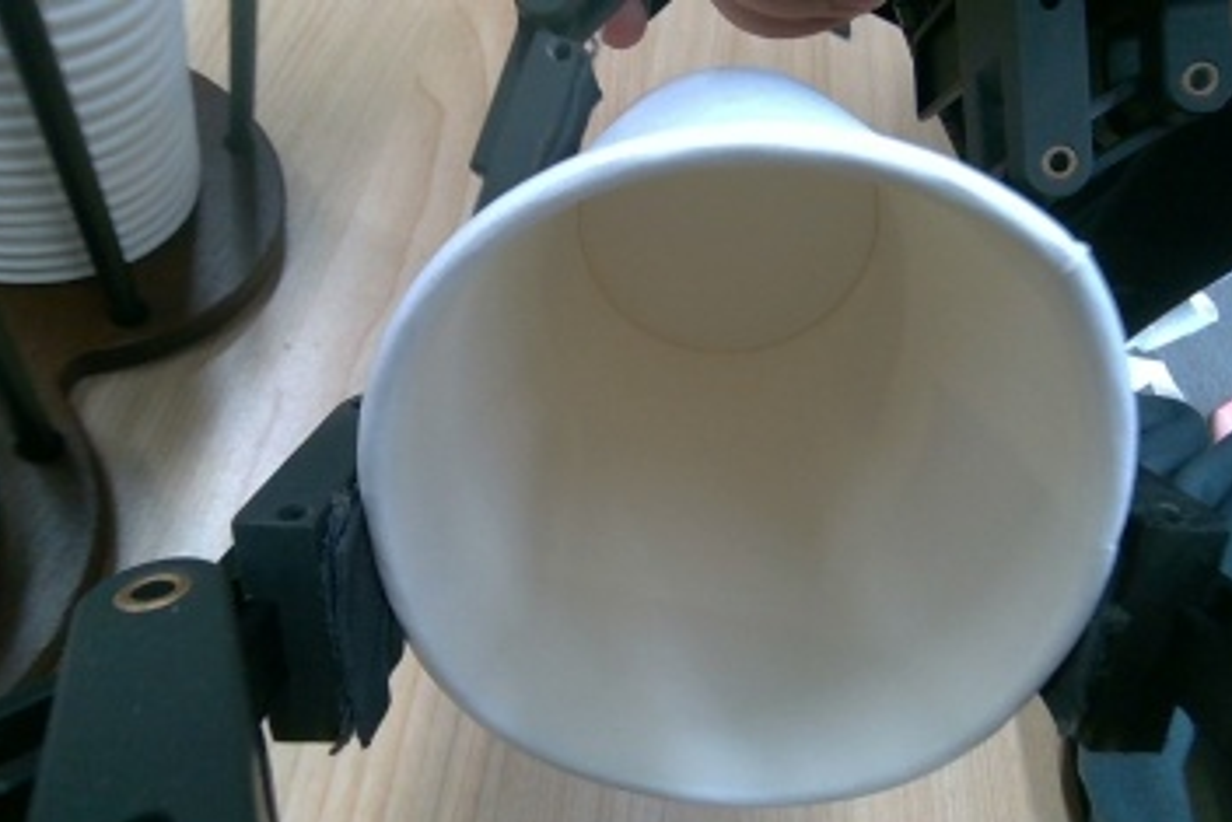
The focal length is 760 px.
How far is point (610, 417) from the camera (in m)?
0.13
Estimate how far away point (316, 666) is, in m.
0.07
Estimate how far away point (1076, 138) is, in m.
0.11
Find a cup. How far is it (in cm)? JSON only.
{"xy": [740, 473], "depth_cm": 12.1}
